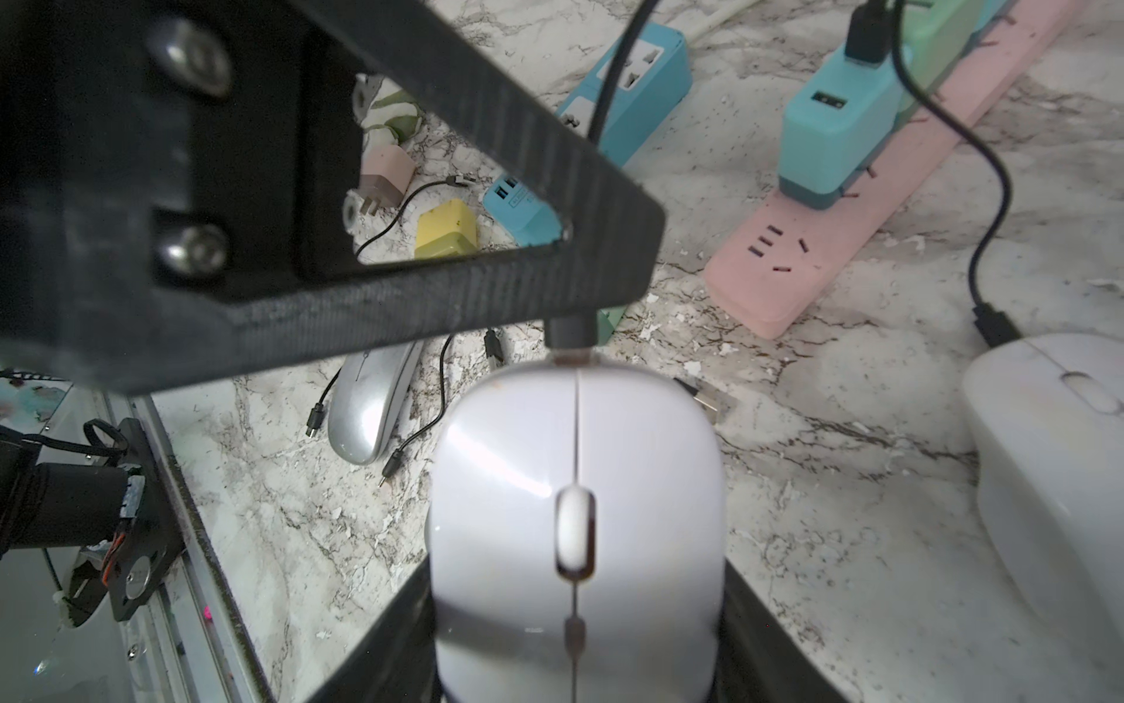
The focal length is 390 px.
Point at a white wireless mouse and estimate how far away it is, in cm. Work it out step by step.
Location: (575, 538)
Opposite edges: (427, 532), (725, 532)
Apparent span = 725 - 427 = 298 px
True span: about 5.4 cm
Depth = focal length * true span / apparent span = 390 * 5.4 / 298 = 7.1 cm
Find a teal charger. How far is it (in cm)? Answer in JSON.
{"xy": [840, 113], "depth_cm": 14.4}
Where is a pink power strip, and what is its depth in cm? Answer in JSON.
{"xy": [794, 245], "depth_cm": 17.8}
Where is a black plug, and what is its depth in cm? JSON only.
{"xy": [868, 35], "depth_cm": 13.6}
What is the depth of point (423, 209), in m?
0.342
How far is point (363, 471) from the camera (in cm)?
27.7
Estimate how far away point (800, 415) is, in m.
0.181
